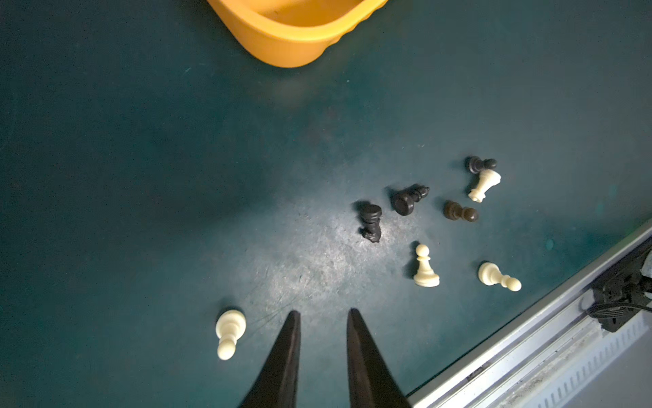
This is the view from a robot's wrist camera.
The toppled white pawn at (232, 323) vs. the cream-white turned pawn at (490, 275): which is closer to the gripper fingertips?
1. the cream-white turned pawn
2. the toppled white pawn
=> 2. the toppled white pawn
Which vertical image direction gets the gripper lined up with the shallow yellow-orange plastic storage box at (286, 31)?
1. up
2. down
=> 1. up
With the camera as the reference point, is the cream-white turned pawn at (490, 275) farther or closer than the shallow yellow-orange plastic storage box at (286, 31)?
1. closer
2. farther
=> 2. farther
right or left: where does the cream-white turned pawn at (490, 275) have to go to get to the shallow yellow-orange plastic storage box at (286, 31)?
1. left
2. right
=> 1. left
